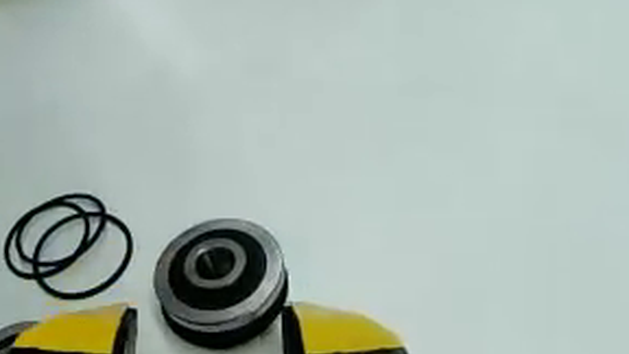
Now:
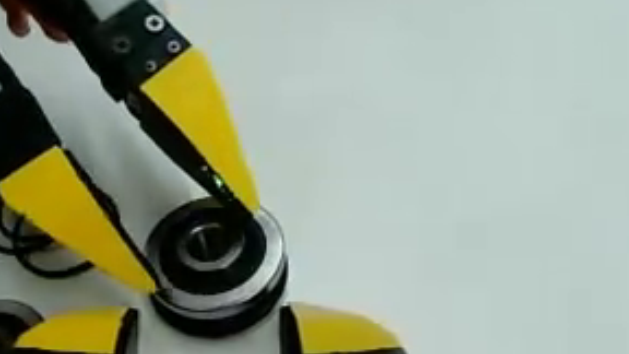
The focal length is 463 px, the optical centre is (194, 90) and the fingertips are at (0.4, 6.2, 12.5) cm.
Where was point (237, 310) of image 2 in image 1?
[241, 323]
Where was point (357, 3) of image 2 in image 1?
[353, 19]
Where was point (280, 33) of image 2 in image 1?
[279, 52]
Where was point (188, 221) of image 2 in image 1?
[196, 242]
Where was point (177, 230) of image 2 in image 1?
[186, 250]
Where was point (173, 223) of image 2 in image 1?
[182, 244]
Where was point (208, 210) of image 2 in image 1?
[214, 231]
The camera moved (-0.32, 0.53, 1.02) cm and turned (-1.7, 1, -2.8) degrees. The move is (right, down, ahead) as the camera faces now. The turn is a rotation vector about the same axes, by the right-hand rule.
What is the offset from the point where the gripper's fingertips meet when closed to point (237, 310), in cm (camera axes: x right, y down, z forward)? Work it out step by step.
Match in image 1: (241, 323)
Lens distortion: large, but it mostly cancels out here
With the camera's turn undone = (241, 323) rotated by (1.7, -1, 2.8) degrees = (221, 308)
Shift in x = 221 - 237 = -16 px
Pixels from centre = 221 - 194 = 27 px
Depth = (focal length · move right - pixels from centre · move ahead) / shift = (463 · (-0.32) - 27 · 1.02) / (-16) = (-148.16 - 27.54) / (-16) = -175.7 / (-16) = 11.0 cm
Right of the camera ≈ 1.1 cm
Down from the camera ≈ 5.7 cm
From the fingertips = (right, down, depth) - fingertips = (1.1, 5.7, 11.0) - (0.4, 6.2, 12.5) = (0.7, -0.5, -1.5) cm
Between the fingers? yes
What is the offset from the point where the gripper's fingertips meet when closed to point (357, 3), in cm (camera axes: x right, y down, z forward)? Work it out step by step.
Match in image 1: (353, 19)
Lens distortion: too large to triangulate
Depth ≈ 27.0 cm
Right of the camera ≈ 10.0 cm
Down from the camera ≈ -5.4 cm
From the fingertips = (right, down, depth) - fingertips = (10.0, -5.4, 27.0) - (0.4, 6.2, 12.5) = (9.6, -11.6, 14.5) cm
Between the fingers? no
